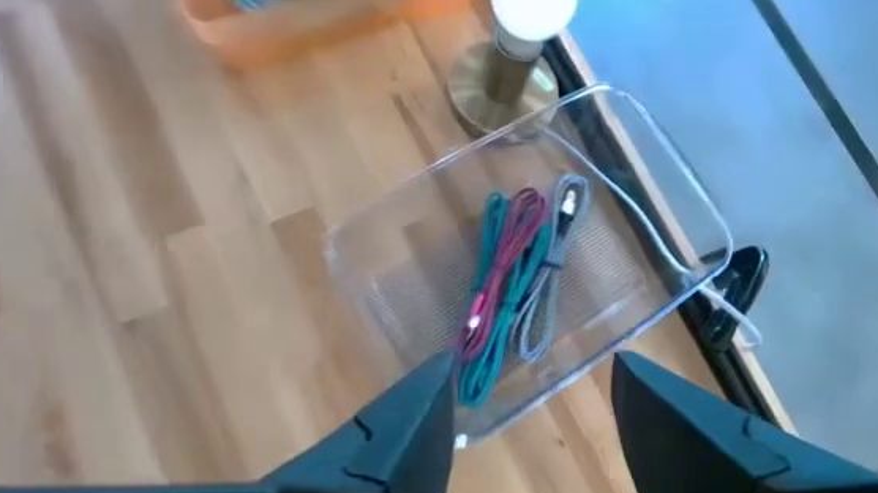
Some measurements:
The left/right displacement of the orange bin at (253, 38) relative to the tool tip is 20.9cm to the left.
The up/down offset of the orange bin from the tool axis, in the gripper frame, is 10.0cm up.
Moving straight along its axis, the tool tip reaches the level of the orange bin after 36.3cm.
